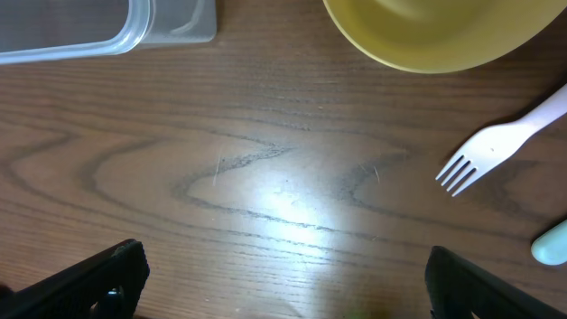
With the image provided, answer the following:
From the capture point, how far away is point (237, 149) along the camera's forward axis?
0.23m

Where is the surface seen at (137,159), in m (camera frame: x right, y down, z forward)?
(-0.126, 0.000, 0.251)

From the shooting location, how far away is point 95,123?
25.0cm

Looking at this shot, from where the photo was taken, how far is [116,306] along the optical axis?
8.3 cm

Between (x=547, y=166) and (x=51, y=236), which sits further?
(x=51, y=236)

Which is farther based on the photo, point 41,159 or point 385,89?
point 41,159

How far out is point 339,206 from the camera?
0.23 meters

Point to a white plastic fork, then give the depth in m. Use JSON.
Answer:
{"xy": [501, 146], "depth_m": 0.186}

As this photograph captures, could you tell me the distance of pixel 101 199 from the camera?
0.900 feet

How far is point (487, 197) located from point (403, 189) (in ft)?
0.18

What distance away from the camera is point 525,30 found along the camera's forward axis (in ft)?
0.44

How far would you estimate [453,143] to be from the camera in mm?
195

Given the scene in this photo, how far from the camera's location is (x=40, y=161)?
276 millimetres

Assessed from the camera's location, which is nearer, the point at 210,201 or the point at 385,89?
the point at 385,89

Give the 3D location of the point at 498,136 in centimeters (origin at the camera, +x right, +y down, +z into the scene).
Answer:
(13.6, -1.5, 18.4)

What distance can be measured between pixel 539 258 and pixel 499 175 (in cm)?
6.5

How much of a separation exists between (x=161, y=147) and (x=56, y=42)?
11.7 cm

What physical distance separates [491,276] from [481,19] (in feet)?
0.52
